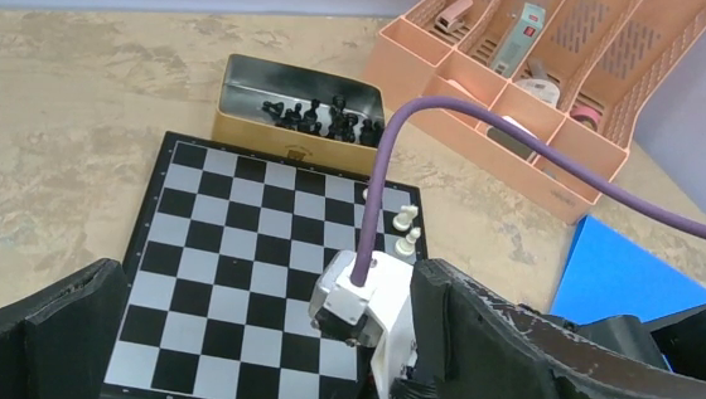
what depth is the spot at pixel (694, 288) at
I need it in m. 0.660m
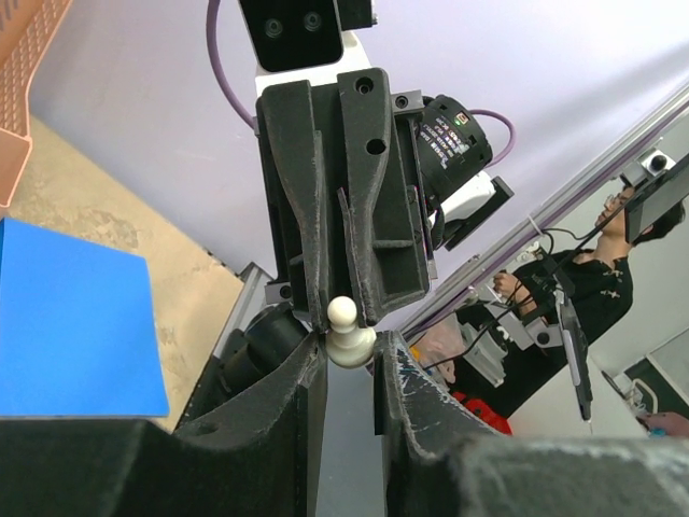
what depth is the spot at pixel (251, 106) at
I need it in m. 0.743m
